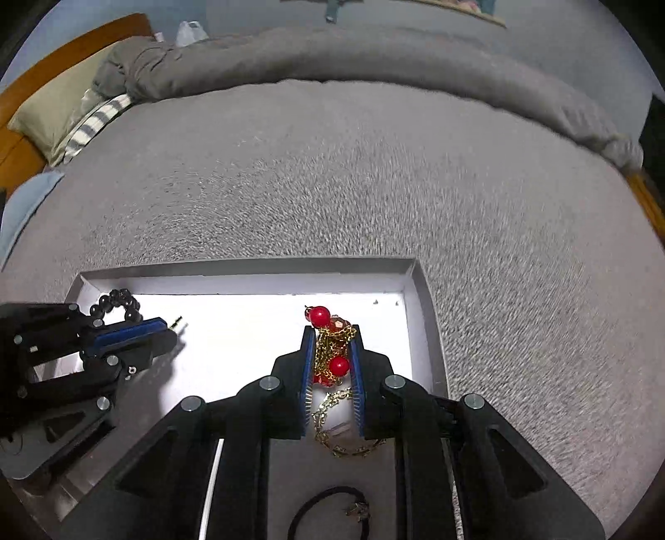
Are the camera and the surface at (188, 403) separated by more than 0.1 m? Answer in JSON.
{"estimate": false}

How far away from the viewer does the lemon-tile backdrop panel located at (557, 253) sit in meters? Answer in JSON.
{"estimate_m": null}

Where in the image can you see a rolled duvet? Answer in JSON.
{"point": [374, 58]}

